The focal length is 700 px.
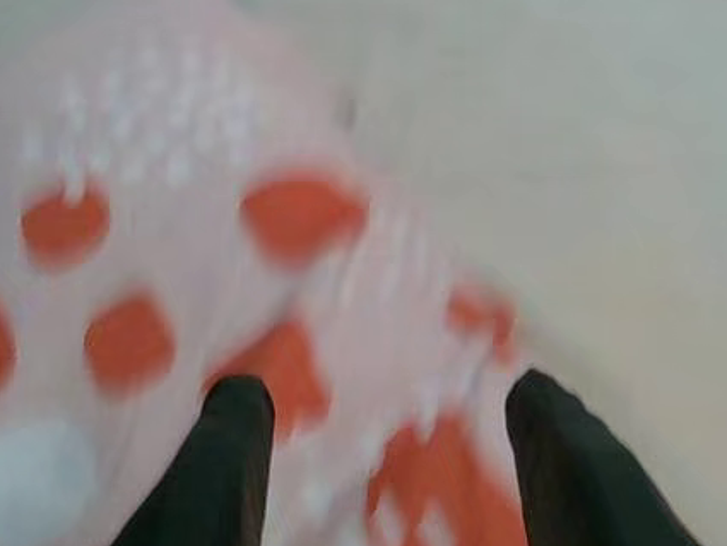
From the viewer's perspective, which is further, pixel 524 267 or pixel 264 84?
pixel 524 267

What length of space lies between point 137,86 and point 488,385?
0.241 metres

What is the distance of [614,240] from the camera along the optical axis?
471 millimetres

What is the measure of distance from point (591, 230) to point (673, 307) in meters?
0.074

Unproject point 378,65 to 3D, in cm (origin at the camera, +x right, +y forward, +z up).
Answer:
(1.2, 58.7, 17.3)

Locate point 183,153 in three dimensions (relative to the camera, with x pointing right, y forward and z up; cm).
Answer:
(-8.8, 33.9, 5.8)

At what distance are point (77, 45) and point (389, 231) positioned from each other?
0.715 ft

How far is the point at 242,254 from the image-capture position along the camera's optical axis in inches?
11.91

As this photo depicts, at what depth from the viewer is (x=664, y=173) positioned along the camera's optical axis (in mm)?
506

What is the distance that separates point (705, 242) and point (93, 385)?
394mm

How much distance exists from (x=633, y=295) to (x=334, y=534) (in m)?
0.290

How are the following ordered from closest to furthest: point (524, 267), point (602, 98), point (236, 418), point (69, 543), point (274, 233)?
point (236, 418)
point (69, 543)
point (274, 233)
point (524, 267)
point (602, 98)

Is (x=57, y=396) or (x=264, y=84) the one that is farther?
(x=264, y=84)

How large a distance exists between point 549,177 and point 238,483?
46.3cm

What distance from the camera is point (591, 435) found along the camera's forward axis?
8.8 centimetres

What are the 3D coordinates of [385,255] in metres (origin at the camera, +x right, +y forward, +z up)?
(0.010, 0.315, 0.007)

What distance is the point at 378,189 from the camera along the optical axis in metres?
0.351

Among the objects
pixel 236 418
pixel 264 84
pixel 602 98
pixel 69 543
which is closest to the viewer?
pixel 236 418

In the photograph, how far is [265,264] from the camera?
29.9cm

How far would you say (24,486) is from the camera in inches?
9.34

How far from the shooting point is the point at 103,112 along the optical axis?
35.3 centimetres

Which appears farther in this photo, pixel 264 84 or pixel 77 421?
pixel 264 84

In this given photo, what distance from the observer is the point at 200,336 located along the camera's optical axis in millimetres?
275
